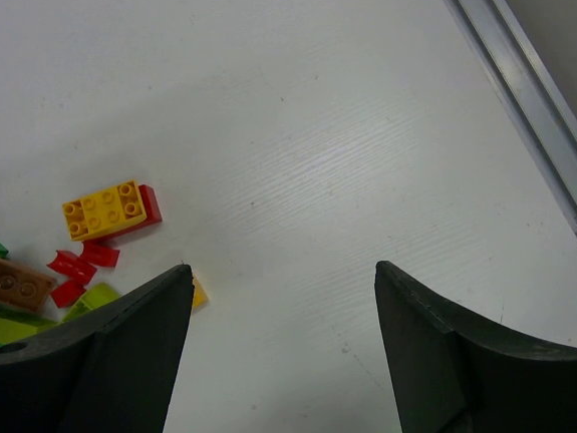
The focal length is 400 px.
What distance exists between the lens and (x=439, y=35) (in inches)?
14.19

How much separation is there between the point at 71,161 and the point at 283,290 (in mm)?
227

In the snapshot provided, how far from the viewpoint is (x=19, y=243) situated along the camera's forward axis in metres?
0.358

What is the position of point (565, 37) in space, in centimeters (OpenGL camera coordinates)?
(25.1, 16.2, -35.1)

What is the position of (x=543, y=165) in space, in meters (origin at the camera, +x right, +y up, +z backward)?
(0.231, 0.046, -0.351)

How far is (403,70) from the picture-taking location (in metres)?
0.359

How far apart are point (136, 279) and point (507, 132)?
35.1 centimetres

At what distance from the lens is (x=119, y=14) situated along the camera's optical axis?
0.383m

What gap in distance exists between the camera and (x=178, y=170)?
1.177 ft

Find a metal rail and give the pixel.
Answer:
(526,87)

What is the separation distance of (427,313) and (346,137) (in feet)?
0.910

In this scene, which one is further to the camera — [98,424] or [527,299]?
[527,299]

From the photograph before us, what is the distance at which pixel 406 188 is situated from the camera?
344 millimetres

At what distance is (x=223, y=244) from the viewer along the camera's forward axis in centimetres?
34.8

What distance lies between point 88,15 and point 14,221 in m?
0.207

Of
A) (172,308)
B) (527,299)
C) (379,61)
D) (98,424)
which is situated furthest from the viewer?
(379,61)

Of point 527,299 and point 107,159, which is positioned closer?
point 527,299

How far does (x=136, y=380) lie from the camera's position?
98 mm
